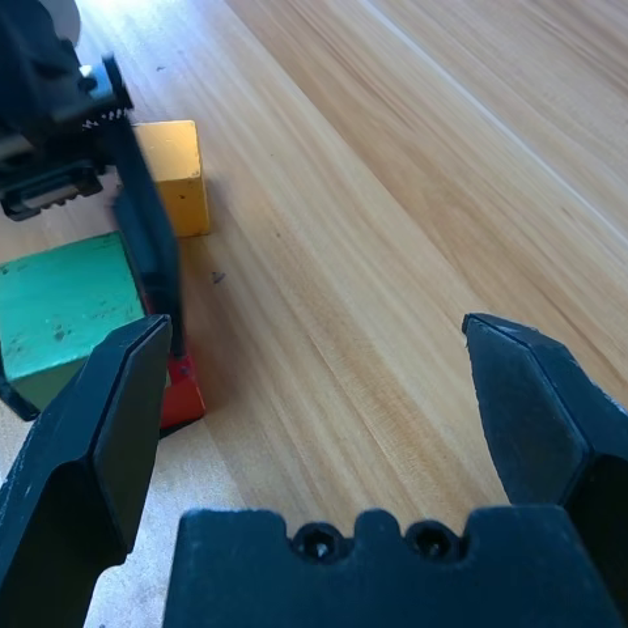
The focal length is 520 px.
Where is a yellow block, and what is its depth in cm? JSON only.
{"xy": [174, 174], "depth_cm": 23.1}
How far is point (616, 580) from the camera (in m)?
0.075
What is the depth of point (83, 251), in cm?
16.2
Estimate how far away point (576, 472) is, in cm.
7.8
